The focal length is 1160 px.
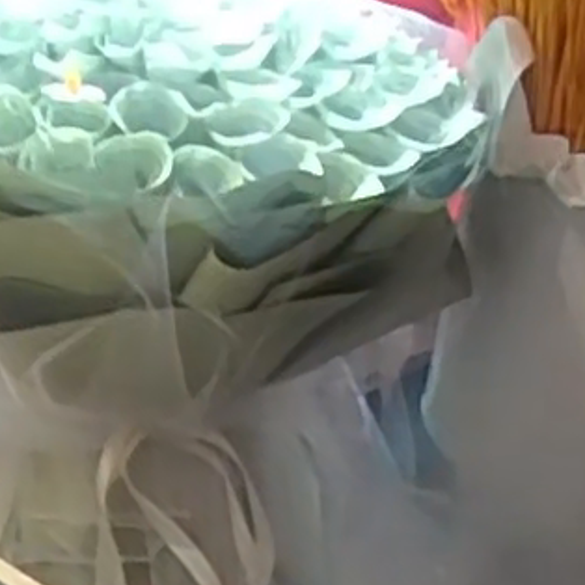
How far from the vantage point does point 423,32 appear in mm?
840

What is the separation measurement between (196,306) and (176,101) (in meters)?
0.12

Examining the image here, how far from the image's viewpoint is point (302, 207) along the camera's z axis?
0.64m

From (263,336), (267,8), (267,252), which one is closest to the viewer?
(267,252)

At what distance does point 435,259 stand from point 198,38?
0.675ft

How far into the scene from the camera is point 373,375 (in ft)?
3.71

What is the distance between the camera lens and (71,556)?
84.2 centimetres

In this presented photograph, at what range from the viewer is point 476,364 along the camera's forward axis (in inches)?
33.85

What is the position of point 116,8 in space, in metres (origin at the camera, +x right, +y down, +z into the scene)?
(-0.116, -0.186, 0.770)

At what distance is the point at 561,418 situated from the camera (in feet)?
2.82

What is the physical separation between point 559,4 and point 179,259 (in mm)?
291

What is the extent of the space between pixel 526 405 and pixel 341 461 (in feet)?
0.93

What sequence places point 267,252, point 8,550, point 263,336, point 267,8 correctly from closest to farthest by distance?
point 267,252
point 263,336
point 267,8
point 8,550

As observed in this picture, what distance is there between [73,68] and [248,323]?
0.18 meters

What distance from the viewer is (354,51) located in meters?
0.80

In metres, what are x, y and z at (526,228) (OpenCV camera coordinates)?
(0.159, -0.043, 0.810)

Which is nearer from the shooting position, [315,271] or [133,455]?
[315,271]

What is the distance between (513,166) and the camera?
0.77 m

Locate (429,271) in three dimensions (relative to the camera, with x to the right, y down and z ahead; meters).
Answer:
(0.089, -0.014, 0.767)

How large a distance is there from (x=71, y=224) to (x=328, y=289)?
0.577ft

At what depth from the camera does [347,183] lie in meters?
0.70

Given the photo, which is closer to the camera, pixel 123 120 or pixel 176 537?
pixel 123 120

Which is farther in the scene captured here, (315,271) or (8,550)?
(8,550)
